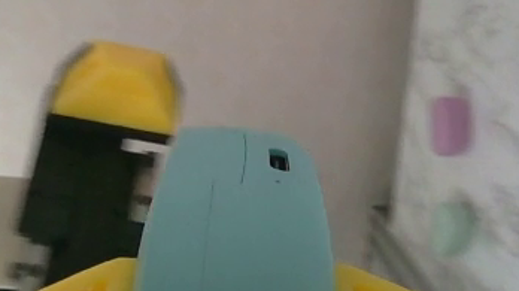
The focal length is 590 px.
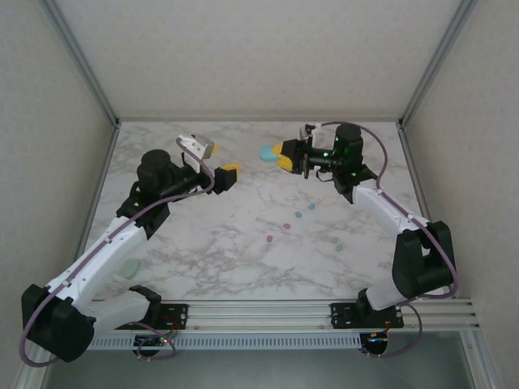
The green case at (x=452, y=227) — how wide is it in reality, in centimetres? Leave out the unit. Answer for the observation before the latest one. 4.4
